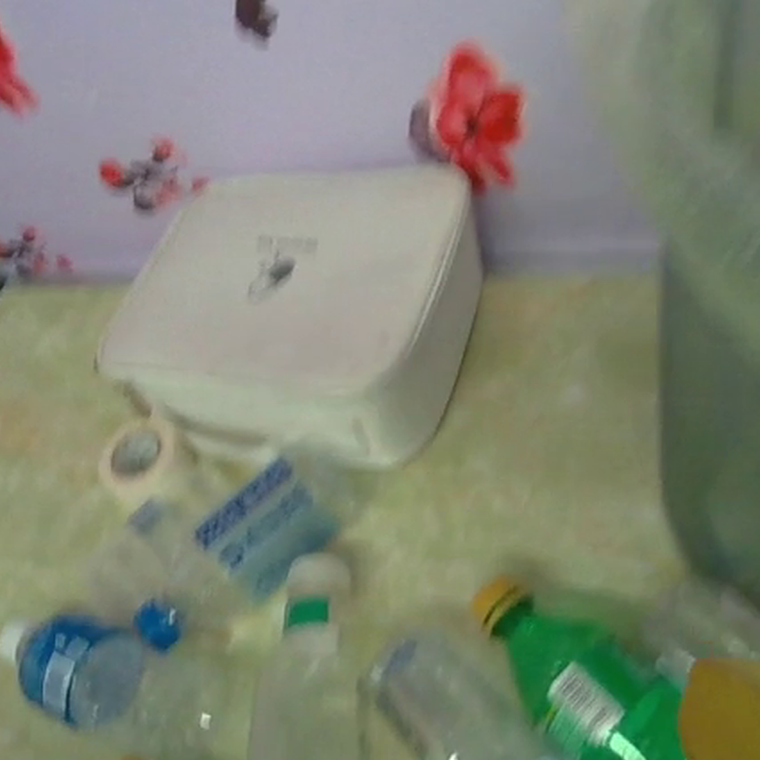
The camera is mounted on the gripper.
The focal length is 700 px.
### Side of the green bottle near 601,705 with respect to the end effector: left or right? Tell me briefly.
Right, as far as I can tell.

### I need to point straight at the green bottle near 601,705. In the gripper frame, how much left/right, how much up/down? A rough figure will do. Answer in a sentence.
Move the gripper 13 cm to the right and 17 cm down.

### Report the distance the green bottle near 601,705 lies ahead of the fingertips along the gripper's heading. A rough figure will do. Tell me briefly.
Around 16 cm forward.

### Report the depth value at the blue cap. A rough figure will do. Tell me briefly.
Looks like 44 cm.

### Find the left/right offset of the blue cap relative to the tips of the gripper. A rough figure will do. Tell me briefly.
About 10 cm to the left.

